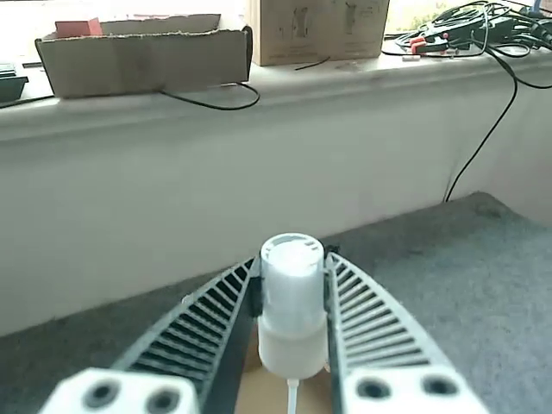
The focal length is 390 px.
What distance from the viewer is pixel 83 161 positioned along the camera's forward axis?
0.41 metres

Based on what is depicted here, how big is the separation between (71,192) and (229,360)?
391 mm

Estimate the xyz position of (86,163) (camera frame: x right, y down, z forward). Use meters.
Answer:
(-0.202, -0.046, 0.418)

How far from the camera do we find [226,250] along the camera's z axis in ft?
1.82

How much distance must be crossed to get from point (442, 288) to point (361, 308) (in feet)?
1.58

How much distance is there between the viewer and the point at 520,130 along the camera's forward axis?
0.72 meters

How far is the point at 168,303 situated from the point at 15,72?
0.31 meters

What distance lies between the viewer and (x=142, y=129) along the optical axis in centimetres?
42.8

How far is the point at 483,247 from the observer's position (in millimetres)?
614

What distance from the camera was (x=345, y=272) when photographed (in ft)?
0.41

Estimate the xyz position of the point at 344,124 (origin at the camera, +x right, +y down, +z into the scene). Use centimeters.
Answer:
(9.7, -11.6, 54.8)

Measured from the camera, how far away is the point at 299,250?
14.4cm

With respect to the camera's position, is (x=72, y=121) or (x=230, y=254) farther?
(x=230, y=254)

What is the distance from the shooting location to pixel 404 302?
1.671ft

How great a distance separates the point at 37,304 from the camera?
0.46 m

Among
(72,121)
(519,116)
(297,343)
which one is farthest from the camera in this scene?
(519,116)

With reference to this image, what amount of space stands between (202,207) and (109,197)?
4.43 inches

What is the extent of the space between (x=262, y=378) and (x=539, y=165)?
73.3 cm

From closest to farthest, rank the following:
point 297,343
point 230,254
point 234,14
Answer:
point 297,343 < point 234,14 < point 230,254

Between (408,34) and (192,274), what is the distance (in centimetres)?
56.2

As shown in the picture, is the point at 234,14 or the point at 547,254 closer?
the point at 234,14

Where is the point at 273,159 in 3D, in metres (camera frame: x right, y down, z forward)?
(-0.002, -0.064, 0.524)

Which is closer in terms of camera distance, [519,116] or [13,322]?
[13,322]
